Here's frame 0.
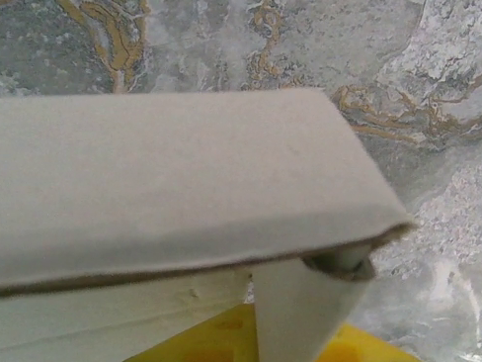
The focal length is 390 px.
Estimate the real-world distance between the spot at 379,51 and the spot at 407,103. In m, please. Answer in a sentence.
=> The spot at 407,103 lies at a distance from the spot at 379,51 of about 0.022 m.
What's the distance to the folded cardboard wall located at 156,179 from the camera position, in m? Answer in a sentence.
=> The depth at the folded cardboard wall located at 156,179 is 0.048 m.
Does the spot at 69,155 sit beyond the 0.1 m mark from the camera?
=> no
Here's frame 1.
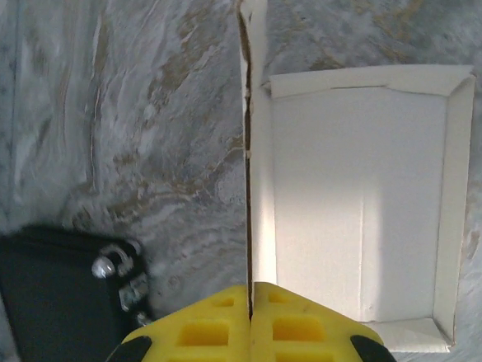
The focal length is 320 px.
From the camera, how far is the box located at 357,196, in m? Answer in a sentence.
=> The distance between the camera and the box located at 357,196 comes out to 0.257 m.
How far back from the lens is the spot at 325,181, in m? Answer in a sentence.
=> Relative to the camera, the spot at 325,181 sits at a depth of 0.261 m.
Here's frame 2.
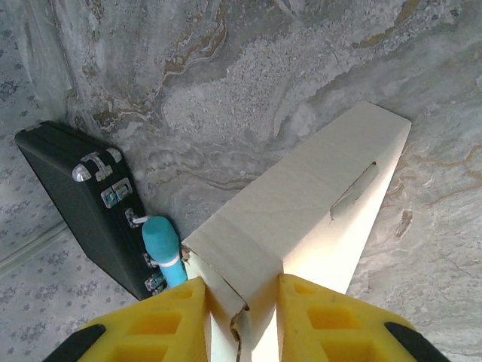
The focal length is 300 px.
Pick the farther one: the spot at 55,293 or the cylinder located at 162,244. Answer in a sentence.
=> Of the two, the spot at 55,293 and the cylinder located at 162,244, the farther is the spot at 55,293.
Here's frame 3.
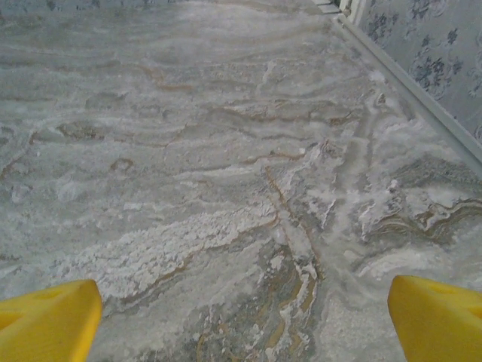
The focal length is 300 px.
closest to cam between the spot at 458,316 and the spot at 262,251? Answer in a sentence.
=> Of the spot at 458,316 and the spot at 262,251, nearest the camera position is the spot at 458,316.
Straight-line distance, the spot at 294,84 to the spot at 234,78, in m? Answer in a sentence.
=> distance from the spot at 294,84 to the spot at 234,78 is roughly 0.054 m
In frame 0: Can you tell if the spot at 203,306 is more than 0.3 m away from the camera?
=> no
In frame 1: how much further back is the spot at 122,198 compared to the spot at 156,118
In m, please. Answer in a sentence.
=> Relative to the camera, the spot at 122,198 is deeper than the spot at 156,118 by 0.050 m.
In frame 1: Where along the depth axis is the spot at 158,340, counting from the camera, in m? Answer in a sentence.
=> By my estimate, the spot at 158,340 is 0.064 m from the camera.
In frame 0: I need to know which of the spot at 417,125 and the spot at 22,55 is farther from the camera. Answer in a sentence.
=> Comparing the spot at 22,55 and the spot at 417,125, the more distant object is the spot at 417,125.
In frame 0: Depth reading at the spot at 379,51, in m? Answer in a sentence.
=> The depth at the spot at 379,51 is 0.139 m.
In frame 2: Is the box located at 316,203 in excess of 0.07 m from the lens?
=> yes
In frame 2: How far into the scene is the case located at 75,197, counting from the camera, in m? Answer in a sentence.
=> The camera sees the case located at 75,197 at a depth of 0.399 m.
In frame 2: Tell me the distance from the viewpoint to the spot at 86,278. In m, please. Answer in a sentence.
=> The distance between the camera and the spot at 86,278 comes out to 0.741 m.
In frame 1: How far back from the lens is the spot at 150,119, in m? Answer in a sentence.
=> The distance between the lens and the spot at 150,119 is 0.335 m.
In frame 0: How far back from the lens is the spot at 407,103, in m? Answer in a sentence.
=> The distance between the lens and the spot at 407,103 is 0.142 m.
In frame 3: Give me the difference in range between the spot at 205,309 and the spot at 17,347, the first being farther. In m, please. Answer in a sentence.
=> Along the optical axis, the spot at 205,309 is offset behind the spot at 17,347 by 0.079 m.
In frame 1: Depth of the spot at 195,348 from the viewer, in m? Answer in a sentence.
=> By my estimate, the spot at 195,348 is 0.061 m from the camera.
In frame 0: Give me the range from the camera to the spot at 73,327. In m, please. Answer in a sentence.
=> From where the picture was taken, the spot at 73,327 is about 0.125 m away.
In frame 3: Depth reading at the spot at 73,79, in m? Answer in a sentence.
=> Relative to the camera, the spot at 73,79 sits at a depth of 0.259 m.
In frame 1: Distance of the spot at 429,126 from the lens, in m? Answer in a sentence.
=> The distance from the camera to the spot at 429,126 is 0.234 m.
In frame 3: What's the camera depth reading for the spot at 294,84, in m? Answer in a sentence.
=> From the lens, the spot at 294,84 is about 0.260 m away.
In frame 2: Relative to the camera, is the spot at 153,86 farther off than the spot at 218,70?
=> yes
